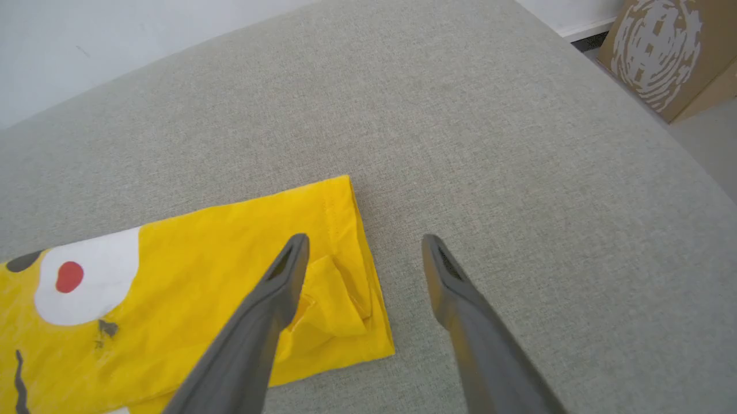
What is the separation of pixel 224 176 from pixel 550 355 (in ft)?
0.766

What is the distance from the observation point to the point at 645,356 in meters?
0.136

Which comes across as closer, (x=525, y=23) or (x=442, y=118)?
(x=442, y=118)

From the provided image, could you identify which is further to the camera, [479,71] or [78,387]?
[479,71]

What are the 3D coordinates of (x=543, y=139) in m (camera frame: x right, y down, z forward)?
(0.122, -0.045, 0.193)

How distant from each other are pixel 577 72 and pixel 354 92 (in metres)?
0.182

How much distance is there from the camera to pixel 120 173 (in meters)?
0.231

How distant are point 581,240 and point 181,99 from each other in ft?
1.132

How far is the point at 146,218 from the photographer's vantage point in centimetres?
20.3

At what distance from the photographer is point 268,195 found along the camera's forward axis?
0.198 meters

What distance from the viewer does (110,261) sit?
7.14 inches

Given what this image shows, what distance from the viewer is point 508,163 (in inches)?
7.36

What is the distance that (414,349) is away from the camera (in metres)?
0.151

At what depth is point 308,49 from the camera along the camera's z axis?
27.8cm

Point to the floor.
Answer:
(711, 137)

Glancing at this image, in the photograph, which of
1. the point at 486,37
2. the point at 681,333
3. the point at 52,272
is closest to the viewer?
the point at 681,333

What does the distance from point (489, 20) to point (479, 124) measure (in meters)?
0.140

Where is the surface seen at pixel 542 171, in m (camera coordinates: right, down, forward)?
(0.114, -0.021, 0.182)
